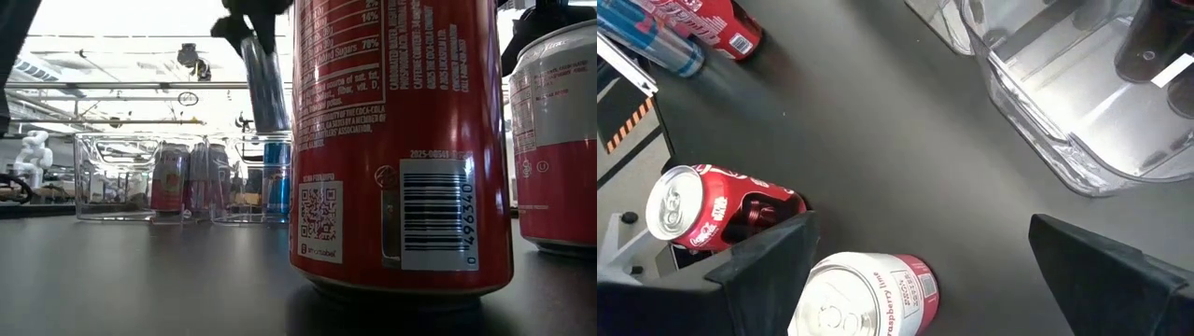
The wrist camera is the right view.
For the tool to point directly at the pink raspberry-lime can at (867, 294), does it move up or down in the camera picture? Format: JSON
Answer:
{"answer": "down"}
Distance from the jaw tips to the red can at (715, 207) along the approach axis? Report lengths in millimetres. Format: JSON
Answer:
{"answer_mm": 98}
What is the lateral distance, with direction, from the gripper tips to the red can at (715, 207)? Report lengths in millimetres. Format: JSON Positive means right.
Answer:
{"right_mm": -141}
